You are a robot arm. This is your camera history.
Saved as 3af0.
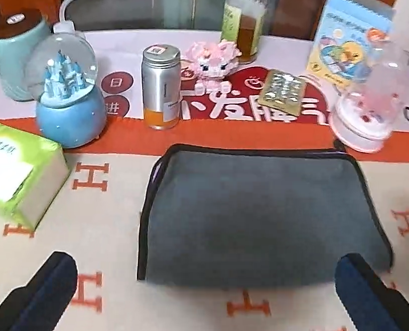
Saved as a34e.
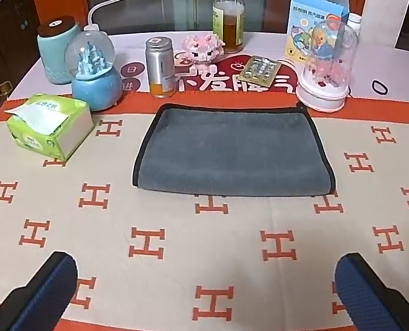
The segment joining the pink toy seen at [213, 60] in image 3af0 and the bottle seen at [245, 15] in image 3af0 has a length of 11.6cm.
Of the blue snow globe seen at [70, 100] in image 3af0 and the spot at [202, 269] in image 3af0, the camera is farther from the blue snow globe seen at [70, 100] in image 3af0.
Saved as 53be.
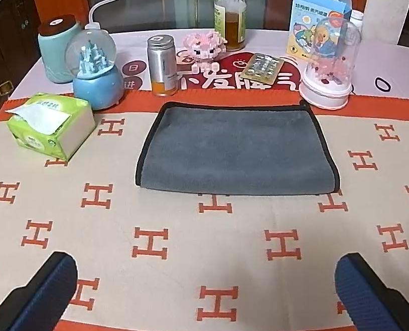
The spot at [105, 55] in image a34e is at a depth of 52.7cm.
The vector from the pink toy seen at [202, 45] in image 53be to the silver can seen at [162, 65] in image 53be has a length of 11.5cm.
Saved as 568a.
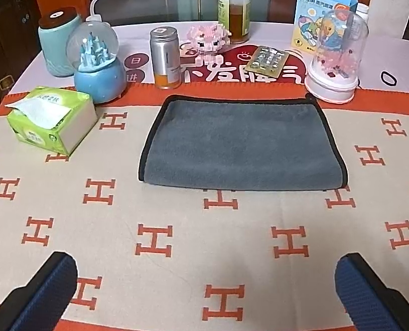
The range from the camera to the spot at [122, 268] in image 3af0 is 30.9cm.
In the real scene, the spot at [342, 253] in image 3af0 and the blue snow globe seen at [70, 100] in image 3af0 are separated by 37.9cm, point to point.
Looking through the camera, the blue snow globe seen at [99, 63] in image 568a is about 51.2cm away.
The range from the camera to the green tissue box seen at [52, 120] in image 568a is 43.8cm.
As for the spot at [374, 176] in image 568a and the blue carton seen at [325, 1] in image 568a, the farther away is the blue carton seen at [325, 1] in image 568a.
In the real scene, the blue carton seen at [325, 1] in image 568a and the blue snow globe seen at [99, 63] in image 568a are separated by 47.7cm, point to point.
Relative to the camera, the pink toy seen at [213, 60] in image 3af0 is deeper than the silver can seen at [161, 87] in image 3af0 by 7.0cm.
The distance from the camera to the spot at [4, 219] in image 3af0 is 32.4cm.
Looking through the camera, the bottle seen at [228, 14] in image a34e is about 63.2cm away.
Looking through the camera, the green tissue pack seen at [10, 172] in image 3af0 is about 29.4cm away.
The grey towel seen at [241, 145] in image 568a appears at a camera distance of 47.1cm.
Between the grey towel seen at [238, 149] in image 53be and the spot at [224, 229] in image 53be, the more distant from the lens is the grey towel seen at [238, 149] in image 53be.
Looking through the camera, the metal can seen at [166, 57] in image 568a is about 52.6cm away.
